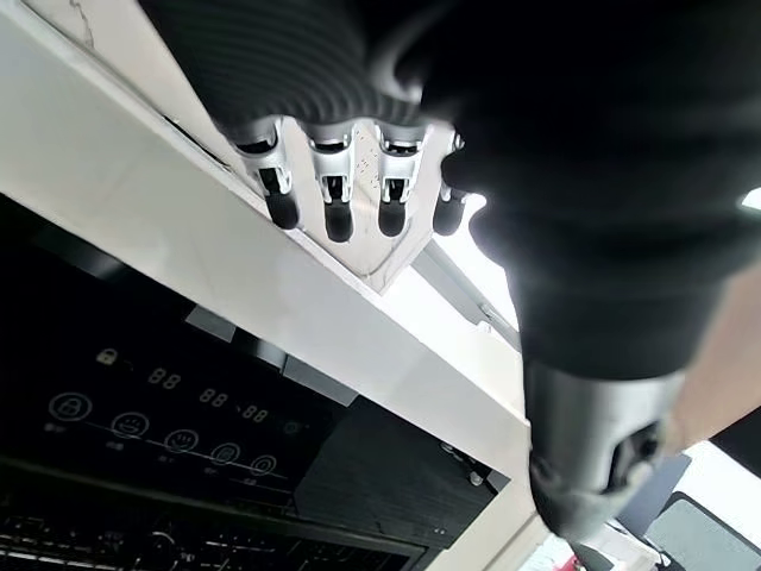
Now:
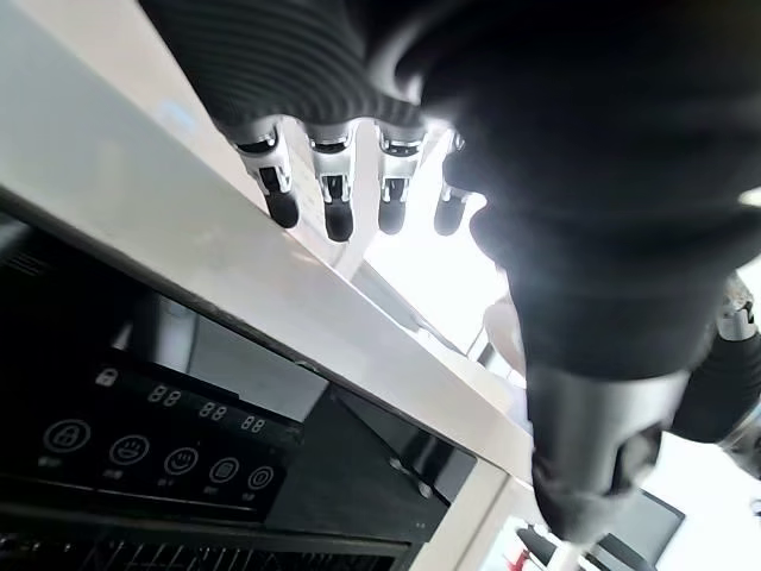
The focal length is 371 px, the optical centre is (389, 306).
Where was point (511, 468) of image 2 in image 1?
hidden
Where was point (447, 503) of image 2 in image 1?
[473, 508]
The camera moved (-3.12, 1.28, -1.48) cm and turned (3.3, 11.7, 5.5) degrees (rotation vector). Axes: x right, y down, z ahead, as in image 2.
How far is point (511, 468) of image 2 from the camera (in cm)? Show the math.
Same point in image 1: hidden, so can't triangulate
Depth ≈ 35.7 cm
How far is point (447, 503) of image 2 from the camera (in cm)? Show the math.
Same point in image 1: (473, 508)
Lens distortion: small
Corrected for the turn = (473, 508) rotated by (-3.3, -11.7, -5.5) degrees = (417, 524)
Shift in x = 417 - 447 = -30 px
Pixels from centre = 417 - 389 = 28 px
Depth = (focal length · move right - pixels from centre · move ahead) / shift = (371 · (-3.12) - 28 · (-1.48)) / (-30) = (-1157.52 - (-41.44)) / (-30) = -1116.08 / (-30) = 37.2 cm
